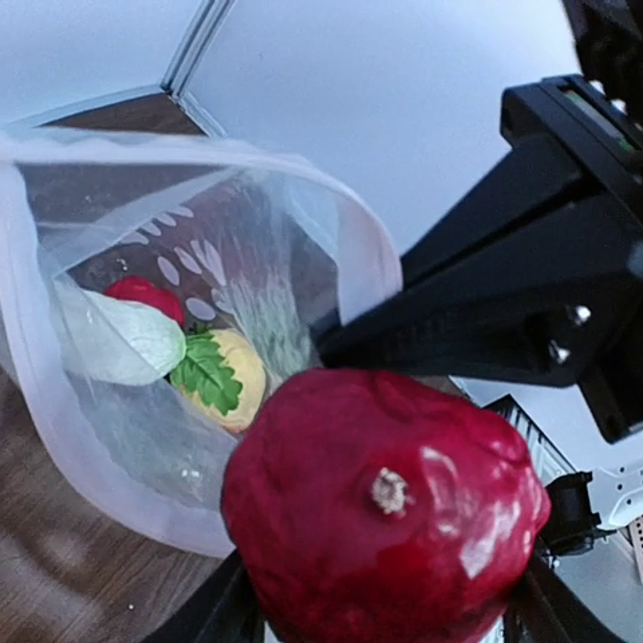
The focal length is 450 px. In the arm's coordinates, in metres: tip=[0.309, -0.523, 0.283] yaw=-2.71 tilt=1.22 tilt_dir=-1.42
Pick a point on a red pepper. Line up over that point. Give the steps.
Red pepper: at (386, 503)
Spot straight below the gripper: (383, 568)
Gap right in the image ≈ -0.024 m
Gap up in the image ≈ 0.002 m
Image right, in the arm's axes = (cos(yaw), sin(yaw)) = (cos(-2.71), sin(-2.71)) = (-0.908, -0.418)
Image up, in the arm's axes = (-sin(yaw), cos(yaw)) = (0.418, -0.908)
Move = gap right × image right + gap up × image up = -0.024 × (-0.908, -0.418) + 0.002 × (0.418, -0.908) = (0.023, 0.008) m
Target = tip + move = (0.309, -0.523) + (0.023, 0.008) = (0.332, -0.515) m
Distance to move = √(0.023² + 0.008²) = 0.024 m
Lined up before moving (within 0.02 m)? 0.024 ≥ 0.02, so no
